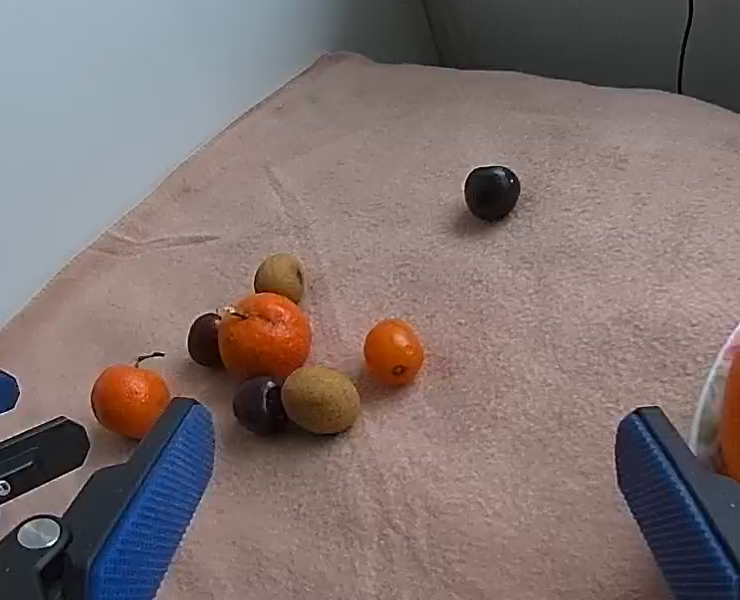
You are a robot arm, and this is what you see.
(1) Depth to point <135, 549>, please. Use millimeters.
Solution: 80
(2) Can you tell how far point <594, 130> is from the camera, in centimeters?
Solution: 31.1
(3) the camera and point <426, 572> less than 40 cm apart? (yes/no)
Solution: yes
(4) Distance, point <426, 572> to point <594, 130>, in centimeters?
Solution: 24.3
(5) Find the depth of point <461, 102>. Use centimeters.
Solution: 37.4
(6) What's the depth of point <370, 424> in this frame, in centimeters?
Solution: 23.8
